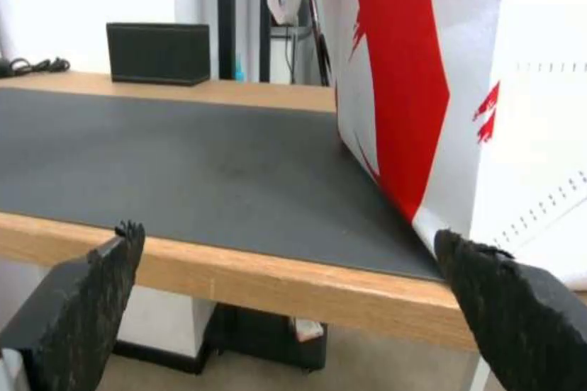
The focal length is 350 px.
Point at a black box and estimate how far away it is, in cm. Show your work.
Location: (148, 53)
Edge pixels: (109, 53), (209, 55)
Size in the image = √((209 - 109)² + (55 - 53)²) = 100 px
Real size ≈ 22.4 cm
Depth = focal length × real size / size in the image = 350 × 22.4 / 100 = 78.4 cm
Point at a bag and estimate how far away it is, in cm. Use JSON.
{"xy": [467, 79], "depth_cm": 17.0}
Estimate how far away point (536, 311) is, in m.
0.083
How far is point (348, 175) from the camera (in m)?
0.339
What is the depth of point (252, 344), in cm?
130.7
